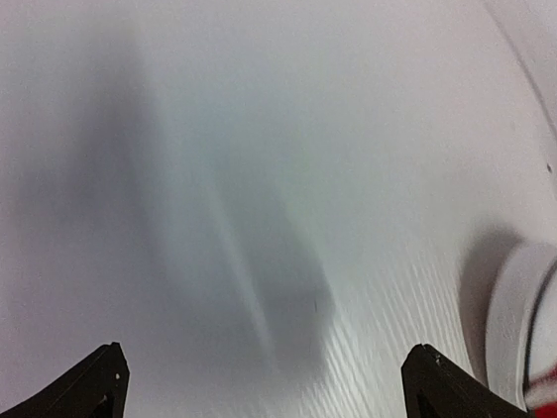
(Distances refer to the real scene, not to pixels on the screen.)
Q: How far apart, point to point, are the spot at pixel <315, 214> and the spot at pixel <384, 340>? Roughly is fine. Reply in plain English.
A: About 0.07 m.
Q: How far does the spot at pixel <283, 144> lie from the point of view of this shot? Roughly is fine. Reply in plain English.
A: Roughly 0.15 m.
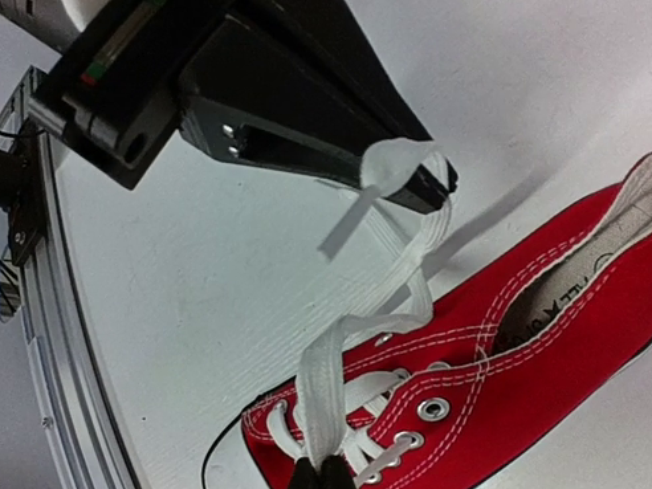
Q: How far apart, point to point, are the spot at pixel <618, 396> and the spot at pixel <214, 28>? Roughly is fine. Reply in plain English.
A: About 0.20 m.
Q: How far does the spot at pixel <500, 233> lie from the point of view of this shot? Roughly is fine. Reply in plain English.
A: Roughly 0.20 m.
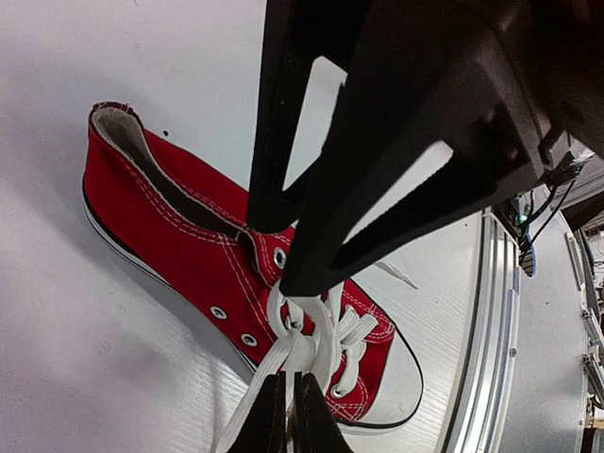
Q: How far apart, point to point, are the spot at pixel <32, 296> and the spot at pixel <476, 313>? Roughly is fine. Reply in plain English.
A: About 0.39 m.
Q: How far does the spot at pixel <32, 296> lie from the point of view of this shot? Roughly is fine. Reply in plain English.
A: Roughly 0.13 m.
